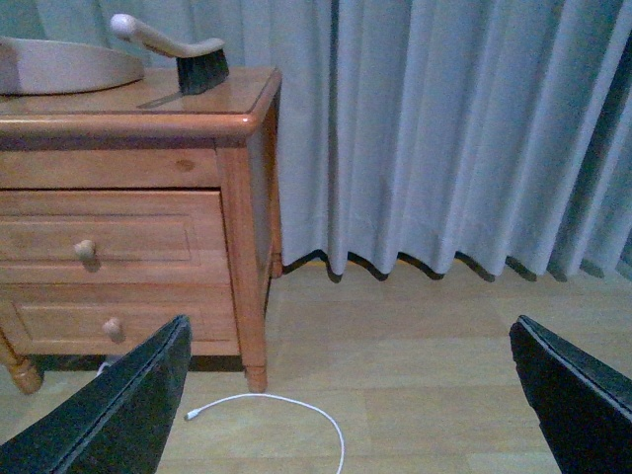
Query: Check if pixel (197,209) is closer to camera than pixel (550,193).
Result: Yep.
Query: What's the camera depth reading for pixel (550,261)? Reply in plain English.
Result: 1066 mm, roughly.
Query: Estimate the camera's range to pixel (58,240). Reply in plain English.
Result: That's 499 mm.
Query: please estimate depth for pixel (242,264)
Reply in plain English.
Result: It's about 528 mm away.
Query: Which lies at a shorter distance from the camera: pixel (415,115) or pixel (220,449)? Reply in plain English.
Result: Pixel (220,449) sits closer.
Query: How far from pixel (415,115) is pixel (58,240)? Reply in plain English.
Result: Looks like 635 mm.
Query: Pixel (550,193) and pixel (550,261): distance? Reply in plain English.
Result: I get 276 mm.
